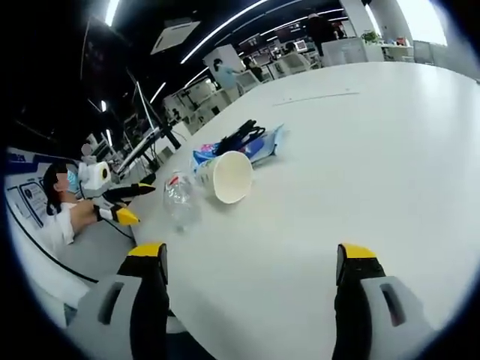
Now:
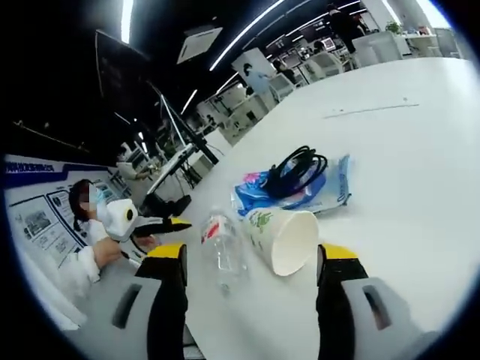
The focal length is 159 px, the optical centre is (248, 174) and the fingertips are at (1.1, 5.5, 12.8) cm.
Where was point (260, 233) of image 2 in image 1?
[207, 169]
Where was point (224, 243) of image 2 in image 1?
[181, 188]
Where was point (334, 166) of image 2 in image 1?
[271, 134]
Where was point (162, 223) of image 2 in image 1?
[130, 187]
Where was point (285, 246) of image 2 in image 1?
[224, 176]
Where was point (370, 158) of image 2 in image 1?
[302, 129]
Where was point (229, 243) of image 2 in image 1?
[185, 188]
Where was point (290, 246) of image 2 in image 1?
[229, 177]
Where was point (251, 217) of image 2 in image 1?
[202, 163]
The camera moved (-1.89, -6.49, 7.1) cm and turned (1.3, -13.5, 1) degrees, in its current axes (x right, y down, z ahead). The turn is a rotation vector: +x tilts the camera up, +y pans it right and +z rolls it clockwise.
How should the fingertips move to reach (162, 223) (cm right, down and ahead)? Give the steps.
In image 1: (130, 187)
Lens distortion: too large to triangulate
Estimated depth ≈ 29.9 cm
Right of the camera ≈ -19.0 cm
Down from the camera ≈ 10.8 cm
From the fingertips = (right, down, depth) − fingertips = (-19.0, 10.8, 29.9) − (1.1, 5.5, 12.8) = (-20.1, 5.3, 17.1) cm
Between the fingers? no
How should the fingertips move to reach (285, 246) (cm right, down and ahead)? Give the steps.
In image 1: (224, 176)
Lens distortion: too large to triangulate
Estimated depth ≈ 14.3 cm
Right of the camera ≈ 3.6 cm
Down from the camera ≈ 7.1 cm
From the fingertips = (right, down, depth) − fingertips = (3.6, 7.1, 14.3) − (1.1, 5.5, 12.8) = (2.5, 1.6, 1.5) cm
Between the fingers? no
